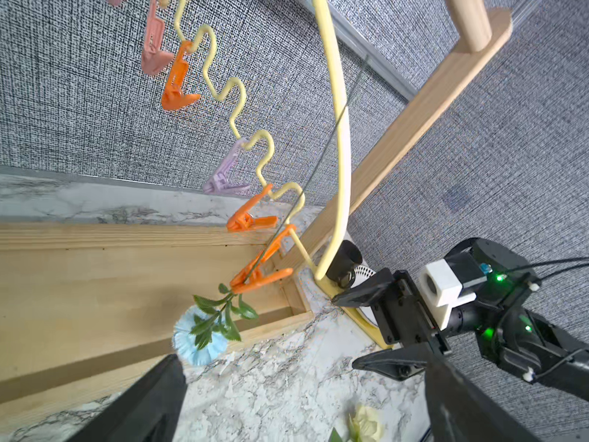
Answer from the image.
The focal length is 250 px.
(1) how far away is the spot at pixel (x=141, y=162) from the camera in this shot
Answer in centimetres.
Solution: The spot at pixel (x=141, y=162) sits about 57.0 centimetres away.
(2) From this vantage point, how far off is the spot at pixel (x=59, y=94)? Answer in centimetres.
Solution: It's 42.8 centimetres away.
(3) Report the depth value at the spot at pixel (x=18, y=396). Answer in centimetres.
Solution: Looks like 28.7 centimetres.
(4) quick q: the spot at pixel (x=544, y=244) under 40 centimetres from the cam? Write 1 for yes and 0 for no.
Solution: 0
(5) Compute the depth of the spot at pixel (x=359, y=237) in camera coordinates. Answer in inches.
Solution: Roughly 39.7 inches from the viewpoint.
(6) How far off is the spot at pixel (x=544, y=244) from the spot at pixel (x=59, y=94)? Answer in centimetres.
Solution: Estimated: 108.0 centimetres.
